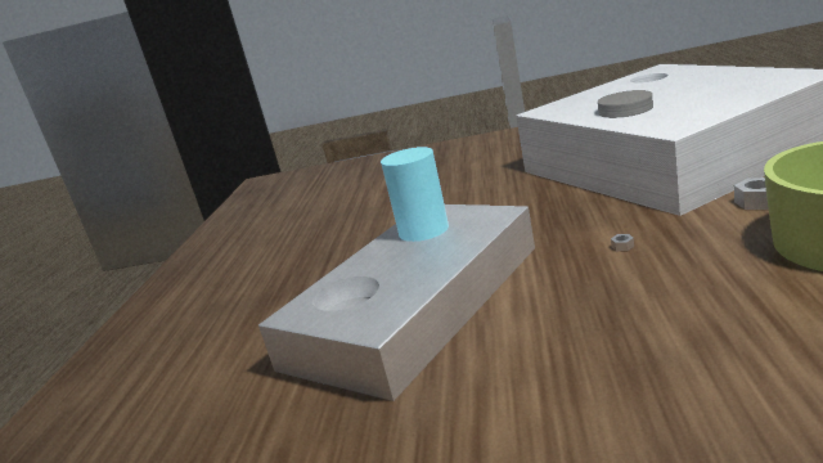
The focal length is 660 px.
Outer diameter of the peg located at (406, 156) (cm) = 2.7 cm
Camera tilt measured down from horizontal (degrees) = 22°
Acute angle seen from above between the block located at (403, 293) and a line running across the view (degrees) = 56°
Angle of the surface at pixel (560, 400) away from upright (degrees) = 90°
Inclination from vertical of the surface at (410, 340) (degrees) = 0°
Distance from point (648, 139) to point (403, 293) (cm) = 16.6 cm
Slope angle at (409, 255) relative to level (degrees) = 0°
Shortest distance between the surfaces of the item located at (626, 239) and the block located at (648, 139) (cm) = 3.9 cm
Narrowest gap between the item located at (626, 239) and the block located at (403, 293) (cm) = 4.0 cm
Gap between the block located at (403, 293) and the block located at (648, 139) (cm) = 7.2 cm
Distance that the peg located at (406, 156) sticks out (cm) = 4.1 cm
